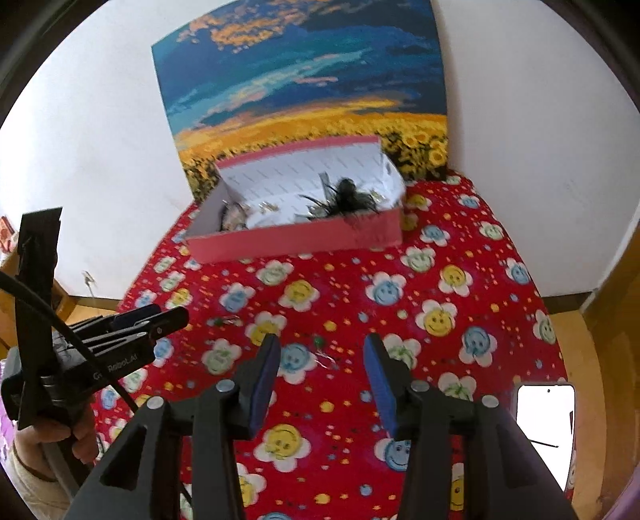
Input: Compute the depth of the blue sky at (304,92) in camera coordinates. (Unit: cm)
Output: It's about 30.0 cm away.
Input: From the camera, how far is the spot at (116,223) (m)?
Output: About 0.592 m.
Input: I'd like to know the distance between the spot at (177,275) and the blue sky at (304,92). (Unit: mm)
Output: About 336 mm apart.
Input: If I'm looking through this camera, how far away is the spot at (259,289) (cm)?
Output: 26.4 cm or so.
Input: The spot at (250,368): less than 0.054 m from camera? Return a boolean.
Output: False
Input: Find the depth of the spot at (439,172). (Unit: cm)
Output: Looks like 35.6 cm.
